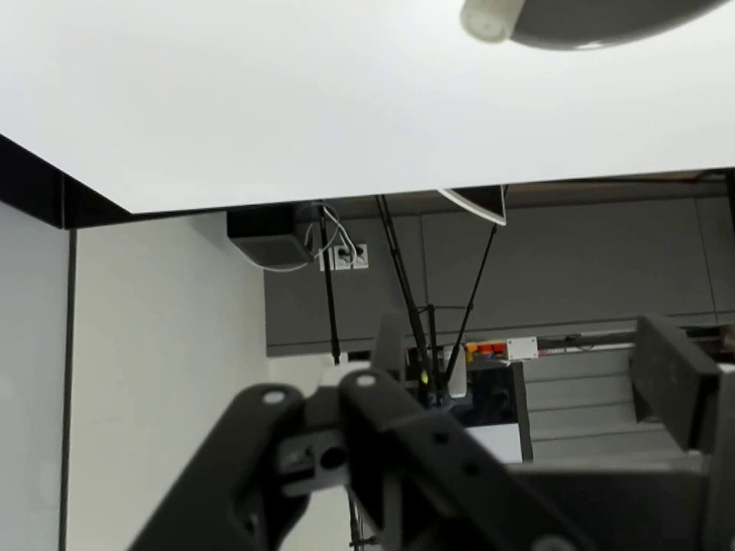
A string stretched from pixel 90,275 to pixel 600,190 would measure 2.53 m.
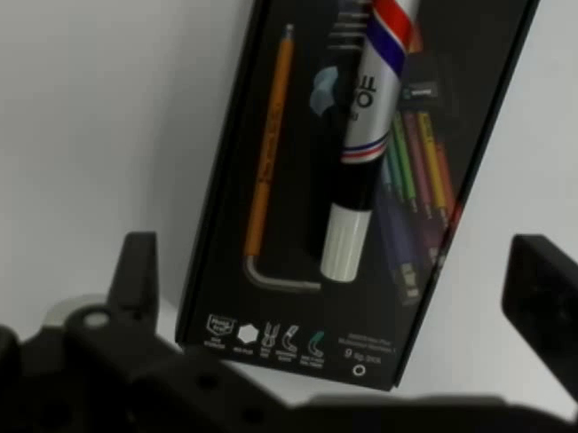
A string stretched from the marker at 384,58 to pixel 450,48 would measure 0.03 m.
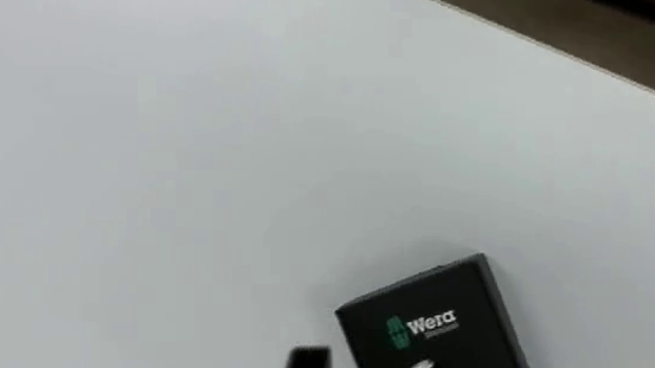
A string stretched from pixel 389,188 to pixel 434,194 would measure 0.03 m.
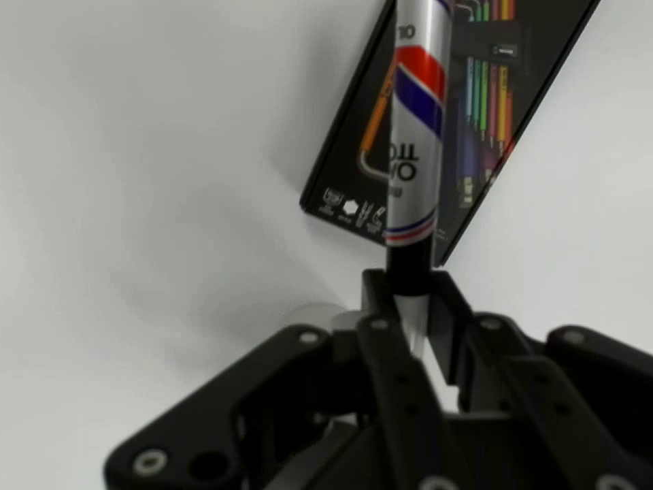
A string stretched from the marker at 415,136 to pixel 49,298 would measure 0.31 m.
